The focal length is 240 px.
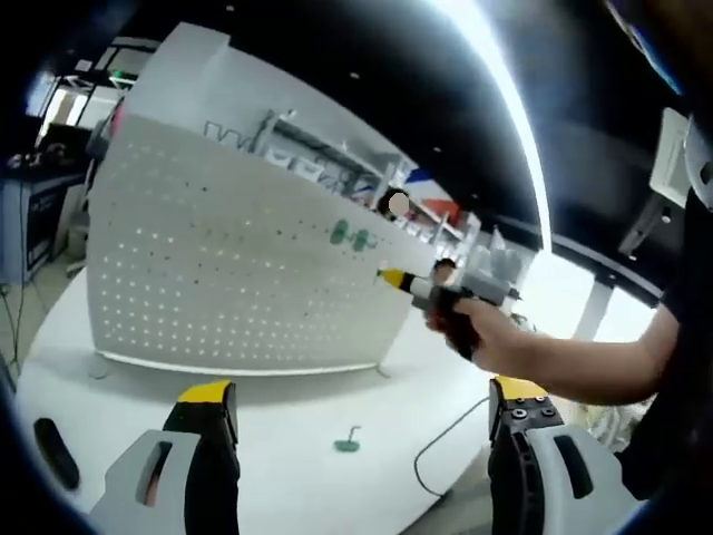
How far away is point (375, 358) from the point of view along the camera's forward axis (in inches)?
24.94

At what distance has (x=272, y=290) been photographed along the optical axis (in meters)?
0.364

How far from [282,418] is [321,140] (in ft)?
8.044

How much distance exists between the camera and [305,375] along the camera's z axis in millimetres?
481

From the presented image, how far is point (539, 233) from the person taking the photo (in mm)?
3948

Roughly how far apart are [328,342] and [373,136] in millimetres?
3322

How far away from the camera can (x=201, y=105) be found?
64.67 inches

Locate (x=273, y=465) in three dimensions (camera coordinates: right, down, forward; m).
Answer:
(-0.122, 0.271, 0.233)

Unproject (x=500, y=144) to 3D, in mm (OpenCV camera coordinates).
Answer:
(1772, -1611, 2280)

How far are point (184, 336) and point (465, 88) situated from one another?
272.1cm

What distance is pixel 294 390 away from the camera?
417 mm

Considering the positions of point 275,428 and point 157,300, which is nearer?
point 157,300

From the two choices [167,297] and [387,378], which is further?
[387,378]

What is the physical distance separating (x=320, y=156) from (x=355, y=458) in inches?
118.80

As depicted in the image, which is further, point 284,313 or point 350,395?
point 350,395

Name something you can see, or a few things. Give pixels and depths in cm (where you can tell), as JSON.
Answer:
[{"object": "dark cable", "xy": [432, 443]}, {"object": "white table", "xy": [291, 412], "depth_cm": 35.5}, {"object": "white pegboard", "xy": [223, 268], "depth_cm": 30.1}]

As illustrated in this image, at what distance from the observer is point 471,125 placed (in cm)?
221.2

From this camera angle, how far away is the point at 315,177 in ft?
7.203
